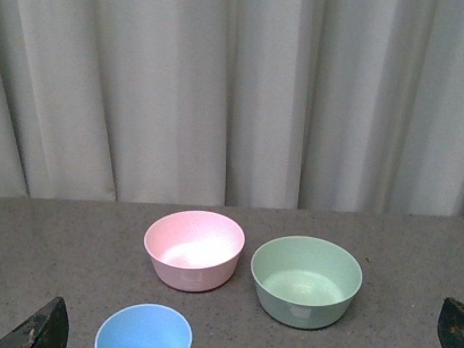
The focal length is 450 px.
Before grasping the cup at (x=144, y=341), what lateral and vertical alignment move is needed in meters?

0.065 metres left and 0.239 metres down in the tool frame.

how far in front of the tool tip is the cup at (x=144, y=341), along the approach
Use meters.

0.217 metres along the approach axis.

